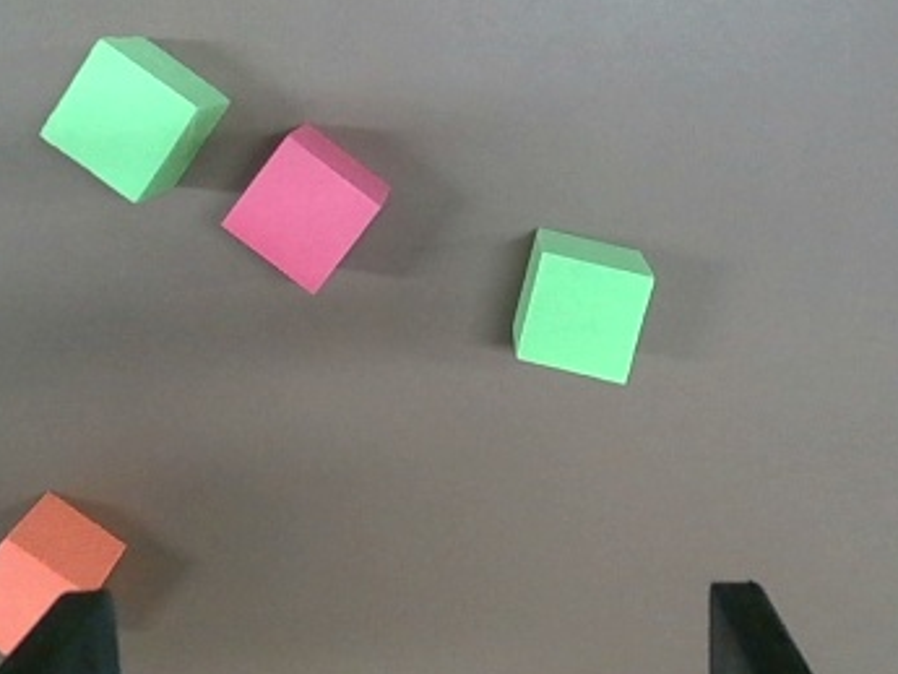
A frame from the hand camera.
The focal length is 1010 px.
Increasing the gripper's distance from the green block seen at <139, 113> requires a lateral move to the right.
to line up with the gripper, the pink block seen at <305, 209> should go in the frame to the right.
